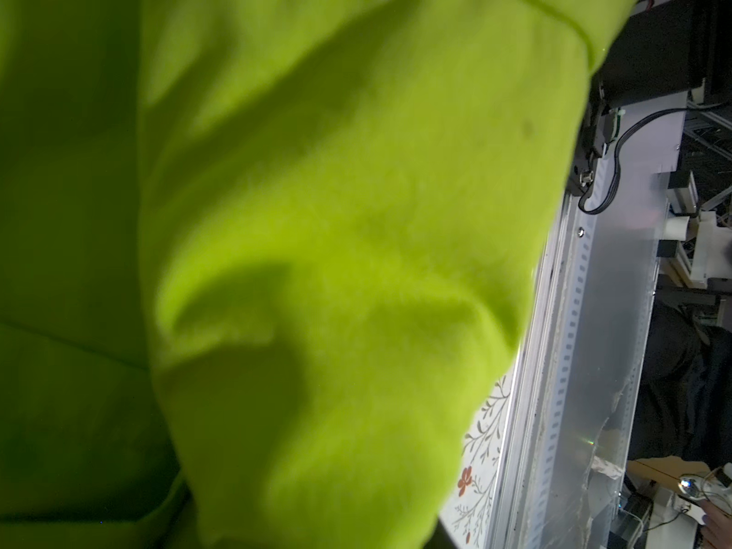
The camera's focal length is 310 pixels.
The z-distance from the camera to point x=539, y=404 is 304 mm.
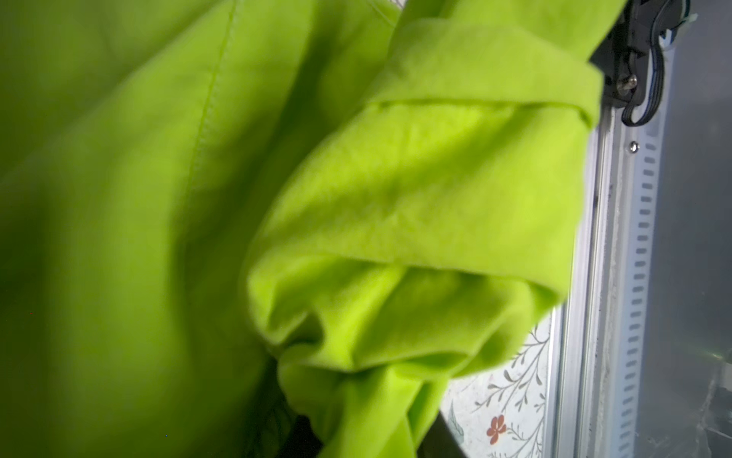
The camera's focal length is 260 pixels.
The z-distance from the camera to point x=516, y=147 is 52 mm.
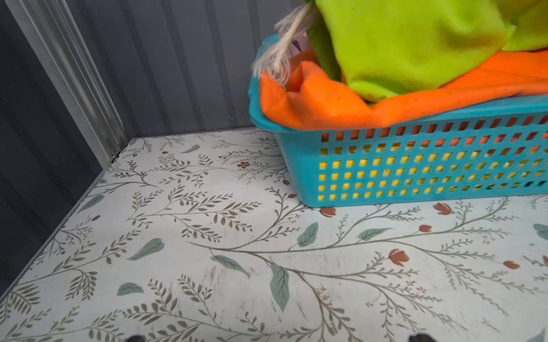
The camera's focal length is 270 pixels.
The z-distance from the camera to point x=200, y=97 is 436 mm.
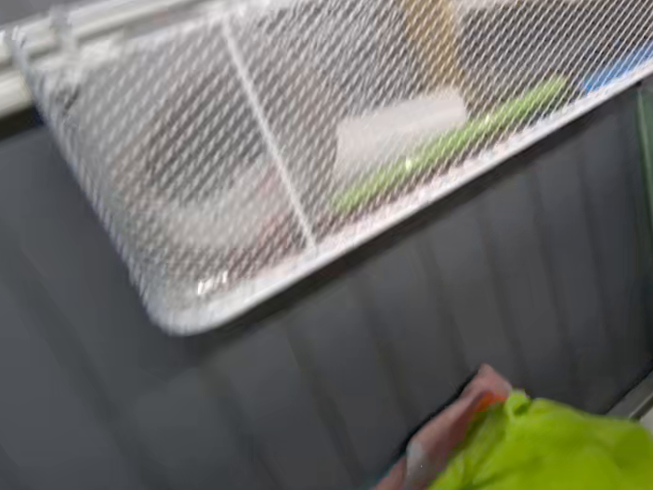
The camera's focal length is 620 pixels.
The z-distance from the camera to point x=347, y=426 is 476 mm.
